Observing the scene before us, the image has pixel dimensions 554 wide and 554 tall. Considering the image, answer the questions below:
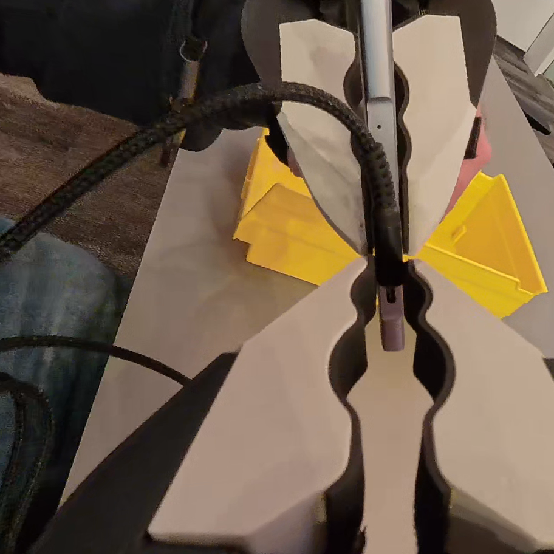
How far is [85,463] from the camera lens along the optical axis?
316 mm

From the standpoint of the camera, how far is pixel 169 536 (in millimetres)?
67

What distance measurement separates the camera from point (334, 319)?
104mm

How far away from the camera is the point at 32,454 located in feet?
1.175

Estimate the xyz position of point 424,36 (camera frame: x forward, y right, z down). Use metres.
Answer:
(0.174, 0.055, -0.086)

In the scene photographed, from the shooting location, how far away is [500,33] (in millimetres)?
4746

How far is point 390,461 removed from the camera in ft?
1.228

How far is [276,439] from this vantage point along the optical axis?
78 millimetres

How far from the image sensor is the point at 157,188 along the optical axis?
62.09 inches

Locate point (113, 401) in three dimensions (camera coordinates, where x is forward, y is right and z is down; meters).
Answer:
(0.347, -0.099, 0.084)

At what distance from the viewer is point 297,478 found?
0.070 m

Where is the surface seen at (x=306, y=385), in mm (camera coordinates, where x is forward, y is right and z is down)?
(87, 6, 20)

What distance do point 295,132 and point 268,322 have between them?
0.284 m
